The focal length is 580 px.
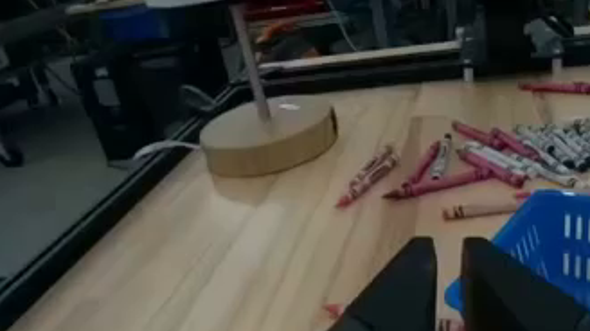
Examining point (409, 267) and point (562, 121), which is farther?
point (562, 121)

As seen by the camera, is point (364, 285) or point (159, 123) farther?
point (159, 123)

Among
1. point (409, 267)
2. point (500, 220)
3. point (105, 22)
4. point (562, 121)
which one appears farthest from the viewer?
point (105, 22)

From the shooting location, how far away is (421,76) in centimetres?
73.0

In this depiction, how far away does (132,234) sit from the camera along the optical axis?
530 millimetres

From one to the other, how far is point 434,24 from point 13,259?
94.62 inches

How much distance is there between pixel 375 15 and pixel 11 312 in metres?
3.012

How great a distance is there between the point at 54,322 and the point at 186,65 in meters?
2.572

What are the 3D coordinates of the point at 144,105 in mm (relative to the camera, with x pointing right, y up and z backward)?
(-724, 301, -3086)

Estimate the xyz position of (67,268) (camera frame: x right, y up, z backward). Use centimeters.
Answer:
(-17.5, -8.2, -49.9)

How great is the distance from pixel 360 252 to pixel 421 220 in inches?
2.18

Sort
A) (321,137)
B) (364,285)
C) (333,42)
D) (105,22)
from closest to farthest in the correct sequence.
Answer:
(364,285) < (321,137) < (333,42) < (105,22)

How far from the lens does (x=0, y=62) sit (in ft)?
13.490

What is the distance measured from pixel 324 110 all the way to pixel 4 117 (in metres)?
4.480

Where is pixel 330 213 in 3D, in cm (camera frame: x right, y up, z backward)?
(3.0, -3.9, -48.2)

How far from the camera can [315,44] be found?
102.83 inches

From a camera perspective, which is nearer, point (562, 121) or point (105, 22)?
point (562, 121)

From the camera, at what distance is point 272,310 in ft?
1.258

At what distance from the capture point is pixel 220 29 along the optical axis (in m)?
3.267

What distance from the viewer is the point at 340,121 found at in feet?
2.184

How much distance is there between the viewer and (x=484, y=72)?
696 millimetres

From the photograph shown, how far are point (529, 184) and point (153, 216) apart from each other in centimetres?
33.1

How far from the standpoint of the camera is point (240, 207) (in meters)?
0.528
